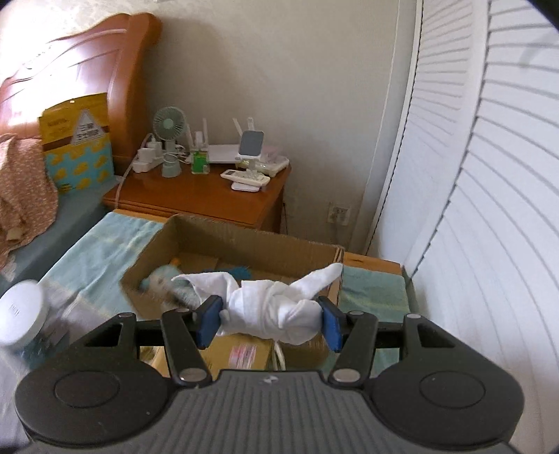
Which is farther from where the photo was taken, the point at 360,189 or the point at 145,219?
the point at 360,189

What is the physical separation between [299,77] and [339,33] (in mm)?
207

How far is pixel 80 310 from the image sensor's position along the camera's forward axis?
28.0 centimetres

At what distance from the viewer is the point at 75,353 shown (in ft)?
0.175

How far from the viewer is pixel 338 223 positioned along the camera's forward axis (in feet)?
3.221

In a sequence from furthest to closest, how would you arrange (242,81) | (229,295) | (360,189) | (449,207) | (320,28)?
(360,189), (242,81), (320,28), (449,207), (229,295)

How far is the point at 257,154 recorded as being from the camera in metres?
0.664

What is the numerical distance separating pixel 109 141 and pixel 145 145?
13.3 centimetres

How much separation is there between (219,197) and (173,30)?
2.219ft

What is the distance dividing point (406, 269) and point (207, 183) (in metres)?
0.553

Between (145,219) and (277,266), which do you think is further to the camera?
(145,219)

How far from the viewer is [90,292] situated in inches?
12.09

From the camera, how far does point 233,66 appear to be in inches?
28.35

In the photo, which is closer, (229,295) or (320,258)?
(229,295)

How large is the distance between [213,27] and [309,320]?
0.940m

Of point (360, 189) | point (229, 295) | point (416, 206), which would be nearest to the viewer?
point (229, 295)

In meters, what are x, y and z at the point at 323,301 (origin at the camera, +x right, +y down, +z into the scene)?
(0.026, 0.030, 0.124)

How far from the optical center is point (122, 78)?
63.6 centimetres

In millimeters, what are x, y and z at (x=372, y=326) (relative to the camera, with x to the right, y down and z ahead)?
(36, 30, 82)

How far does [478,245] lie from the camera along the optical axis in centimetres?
21.4

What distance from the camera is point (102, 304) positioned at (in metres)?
0.296

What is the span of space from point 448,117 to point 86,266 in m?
0.677

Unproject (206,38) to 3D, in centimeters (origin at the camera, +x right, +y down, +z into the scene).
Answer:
(-21.5, -68.8, 66.8)
